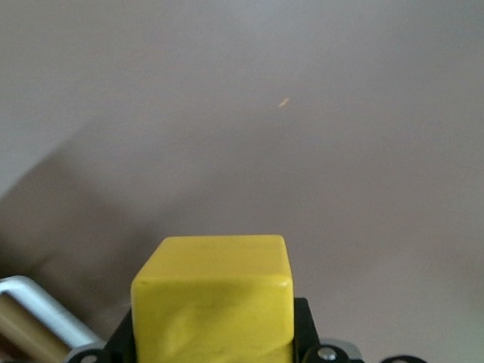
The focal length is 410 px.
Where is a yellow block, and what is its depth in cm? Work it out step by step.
Location: (212, 320)
Endpoints: (133, 329), (292, 326)
Apparent span = √((292 − 133)² + (329 − 326)²) = 159 px
True span ≈ 5.0 cm
Distance from the camera = focal length × true span ÷ apparent span = 410 × 5.0 ÷ 159 = 12.9 cm
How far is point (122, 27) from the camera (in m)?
0.423
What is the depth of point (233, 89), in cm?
44.4
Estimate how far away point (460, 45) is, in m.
0.438
